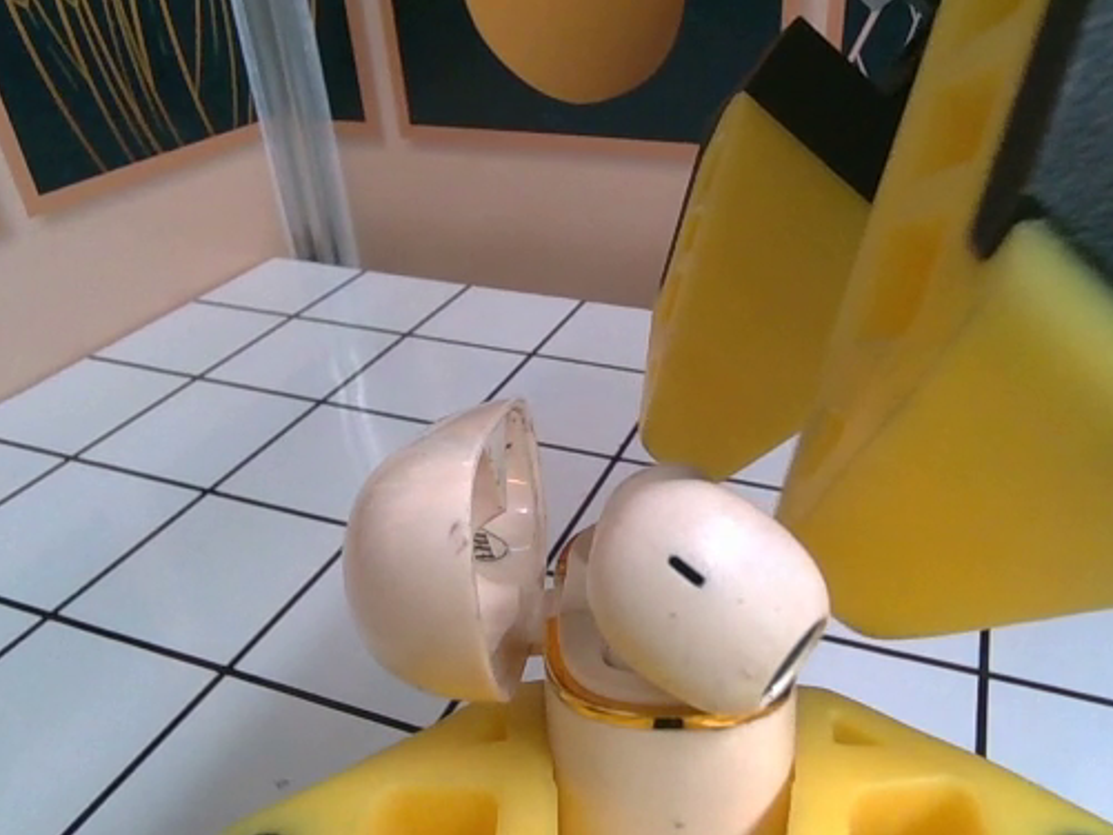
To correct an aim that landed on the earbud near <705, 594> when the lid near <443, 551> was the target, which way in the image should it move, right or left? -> left
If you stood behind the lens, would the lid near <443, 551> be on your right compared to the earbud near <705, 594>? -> no
